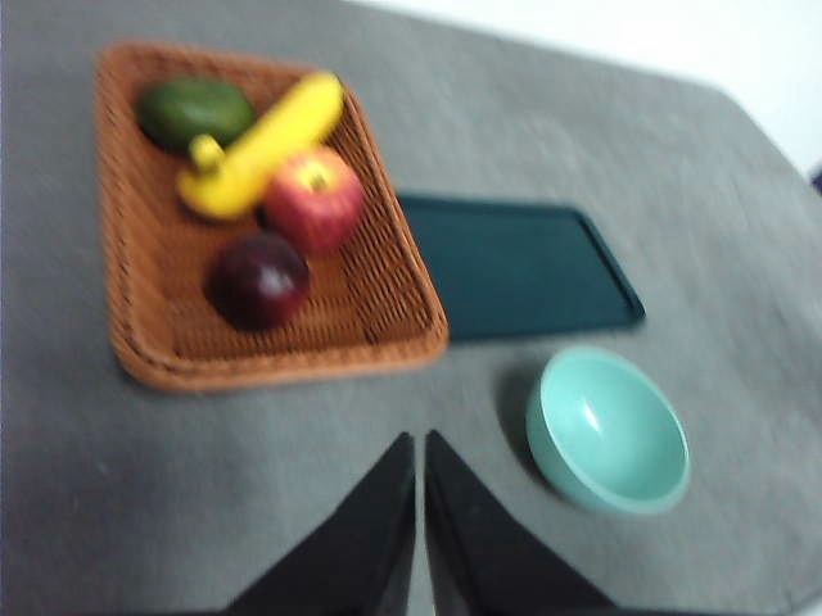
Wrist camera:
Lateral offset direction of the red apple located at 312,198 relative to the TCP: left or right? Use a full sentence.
In the photo, the red apple located at 312,198 is found to the left of the gripper.

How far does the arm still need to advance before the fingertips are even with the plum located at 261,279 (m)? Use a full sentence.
Along where the gripper points, the separation between its tips and the plum located at 261,279 is 0.23 m.

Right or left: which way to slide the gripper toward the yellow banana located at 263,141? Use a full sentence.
The side of the gripper that the yellow banana located at 263,141 is on is the left.

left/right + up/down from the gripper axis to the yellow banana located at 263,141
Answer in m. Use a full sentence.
Aligning the claw with the yellow banana located at 263,141 in gripper coordinates takes 0.12 m left and 0.04 m up.

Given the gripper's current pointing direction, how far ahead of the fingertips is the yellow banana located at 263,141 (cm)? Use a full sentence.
The approach-axis offset between the TCP and the yellow banana located at 263,141 is 34 cm.

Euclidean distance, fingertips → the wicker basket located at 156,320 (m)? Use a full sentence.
The Euclidean distance from the gripper fingertips to the wicker basket located at 156,320 is 0.26 m.

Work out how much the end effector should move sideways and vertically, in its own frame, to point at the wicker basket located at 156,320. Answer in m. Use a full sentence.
The in-plane displacement from the gripper axis to the wicker basket located at 156,320 amounts to 0.15 m left and 0.05 m down.

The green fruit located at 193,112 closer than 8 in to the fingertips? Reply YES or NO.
NO

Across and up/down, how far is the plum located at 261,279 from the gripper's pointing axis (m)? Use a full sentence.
The in-plane displacement from the gripper axis to the plum located at 261,279 amounts to 0.10 m left and 0.03 m down.

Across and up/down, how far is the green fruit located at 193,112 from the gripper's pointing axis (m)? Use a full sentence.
To line the gripper up with the green fruit located at 193,112 in its own frame, it should move 0.16 m left and 0.06 m up.

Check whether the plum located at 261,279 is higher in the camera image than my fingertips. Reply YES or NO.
YES.

